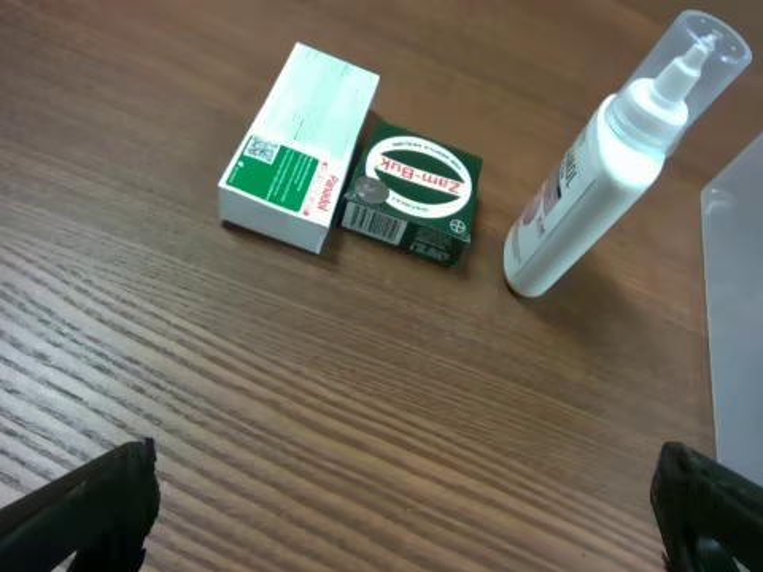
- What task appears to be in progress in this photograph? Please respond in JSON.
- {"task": "possibly picking up or sorting pharmacy items on a table", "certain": false}
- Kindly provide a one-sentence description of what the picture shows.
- Two small medicine boxes and a white bottle with a clear cap stand on a dark wooden surface, with part of a translucent object at the right edge and two black gripper fingers in the foreground.
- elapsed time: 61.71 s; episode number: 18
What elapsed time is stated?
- 61.71 s
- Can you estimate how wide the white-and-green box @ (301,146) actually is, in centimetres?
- 5.1 cm
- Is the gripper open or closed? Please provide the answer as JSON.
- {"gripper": "open"}
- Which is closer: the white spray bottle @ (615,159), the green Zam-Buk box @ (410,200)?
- the white spray bottle
